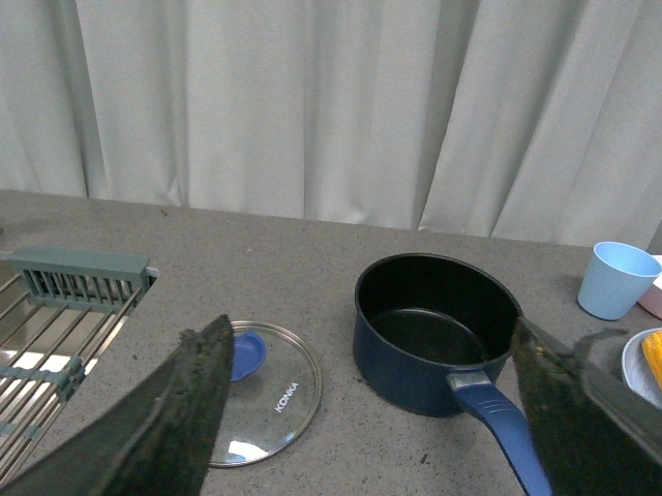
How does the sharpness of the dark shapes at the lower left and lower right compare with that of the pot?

The dark shapes are noticeably blurred, whereas the pot appears reasonably sharp.

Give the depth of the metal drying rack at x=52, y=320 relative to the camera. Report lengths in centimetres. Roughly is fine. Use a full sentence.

The distance between the lens and the metal drying rack at x=52, y=320 is 57 cm.

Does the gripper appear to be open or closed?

The gripper appears to be open.

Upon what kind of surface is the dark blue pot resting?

A grey speckled surface

